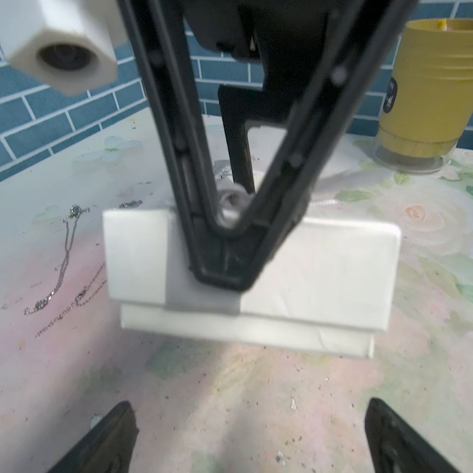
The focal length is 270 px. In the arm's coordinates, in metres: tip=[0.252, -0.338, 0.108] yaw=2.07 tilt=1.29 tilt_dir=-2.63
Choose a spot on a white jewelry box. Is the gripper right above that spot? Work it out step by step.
White jewelry box: at (321, 276)
Going straight down, the gripper lands at: (253, 467)
Error right in the image ≈ 0.020 m
Error up in the image ≈ 0.010 m
Image right, in the arm's axes = (cos(yaw), sin(yaw)) = (cos(2.07), sin(2.07)) = (-0.479, 0.878)
Image up, in the arm's axes = (-sin(yaw), cos(yaw)) = (-0.878, -0.479)
Move = error right · image right + error up · image up = 0.020 · (-0.479, 0.878) + 0.010 · (-0.878, -0.479) = (-0.018, 0.013) m
Goal = tip + move = (0.252, -0.338) + (-0.018, 0.013) = (0.234, -0.325) m
Distance to move = √((-0.018)² + 0.013²) = 0.022 m
Lined up (within 0.02 m)? 0.022 ≥ 0.02, so no
